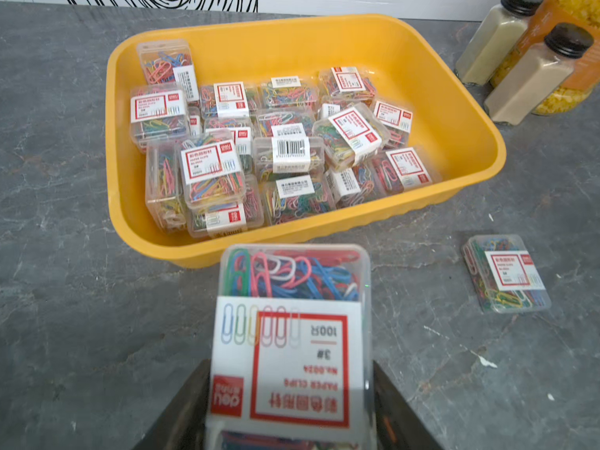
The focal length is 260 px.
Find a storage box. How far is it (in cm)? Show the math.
Pixel: (485, 135)
Edges: (106, 155), (491, 121)
Apparent size = √((491 - 106)² + (155 - 121)²) = 386 px
Real size ≈ 35.4 cm
Depth = focal length · real size / apparent size = 260 · 35.4 / 386 = 23.8 cm
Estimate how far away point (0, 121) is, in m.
0.299
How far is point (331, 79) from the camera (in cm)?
34.3
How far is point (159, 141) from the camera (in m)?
0.242
